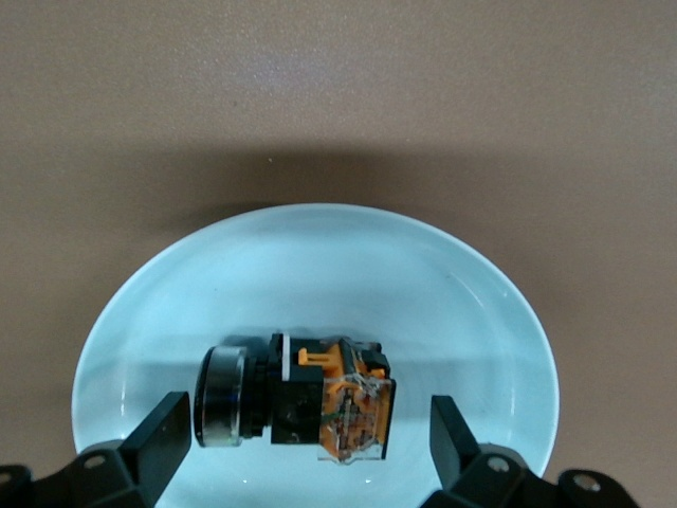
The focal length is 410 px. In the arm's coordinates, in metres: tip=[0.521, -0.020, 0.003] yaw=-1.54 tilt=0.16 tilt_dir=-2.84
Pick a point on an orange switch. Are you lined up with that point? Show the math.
Orange switch: at (296, 398)
Spot straight below the gripper: (314, 404)
Gap right in the image: about -0.004 m
Gap up in the image: about 0.017 m
Image right, in the arm's axes = (cos(yaw), sin(yaw)) = (cos(-1.54), sin(-1.54)) = (0.031, -1.000)
Image up, in the arm's axes = (-sin(yaw), cos(yaw)) = (1.000, 0.031)
Move = gap right * image right + gap up * image up = -0.004 * (0.031, -1.000) + 0.017 * (1.000, 0.031) = (0.017, 0.005) m
Goal = tip + move = (0.521, -0.020) + (0.017, 0.005) = (0.538, -0.015) m
Distance to move = sqrt(0.017^2 + 0.005^2) = 0.018 m
Lined up (within 0.02 m)? 0.018 < 0.02, so yes
